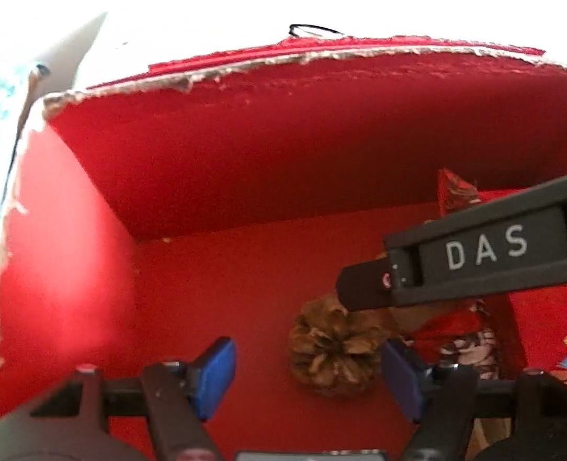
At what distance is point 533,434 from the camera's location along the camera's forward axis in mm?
56

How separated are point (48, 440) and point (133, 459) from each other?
1.9 centimetres

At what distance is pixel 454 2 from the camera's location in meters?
0.325

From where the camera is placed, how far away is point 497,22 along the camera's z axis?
310 millimetres

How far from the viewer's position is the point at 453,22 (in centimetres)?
30.7

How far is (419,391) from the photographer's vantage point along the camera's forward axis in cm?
9.0

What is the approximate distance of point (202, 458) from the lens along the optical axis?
0.200 ft

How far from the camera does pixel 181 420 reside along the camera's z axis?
7.2cm

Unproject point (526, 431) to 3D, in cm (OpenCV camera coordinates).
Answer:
(4.7, 3.9, 5.7)

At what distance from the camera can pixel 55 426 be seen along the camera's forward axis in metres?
0.061

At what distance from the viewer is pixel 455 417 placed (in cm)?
6.9

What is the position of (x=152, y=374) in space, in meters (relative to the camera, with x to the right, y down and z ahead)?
(-0.034, 0.037, 0.092)

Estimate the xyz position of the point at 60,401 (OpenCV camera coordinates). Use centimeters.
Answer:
(-5.4, 3.9, 7.5)

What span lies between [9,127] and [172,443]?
344 mm
